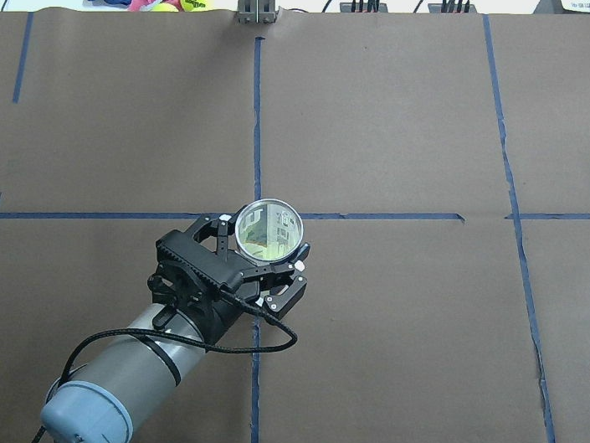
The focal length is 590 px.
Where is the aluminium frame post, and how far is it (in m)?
(256, 3), 0.992 m
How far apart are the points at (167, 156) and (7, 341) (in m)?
0.37
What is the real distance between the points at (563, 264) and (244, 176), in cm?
49.9
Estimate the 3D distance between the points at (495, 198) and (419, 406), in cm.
35.4
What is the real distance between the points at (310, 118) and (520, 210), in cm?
36.4
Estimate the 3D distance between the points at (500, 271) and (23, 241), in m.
0.71
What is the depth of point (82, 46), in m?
1.01
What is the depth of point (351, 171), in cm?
92.8
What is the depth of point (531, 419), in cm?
79.1
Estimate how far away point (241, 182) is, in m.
0.92
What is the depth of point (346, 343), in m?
0.83
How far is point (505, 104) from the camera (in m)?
0.97
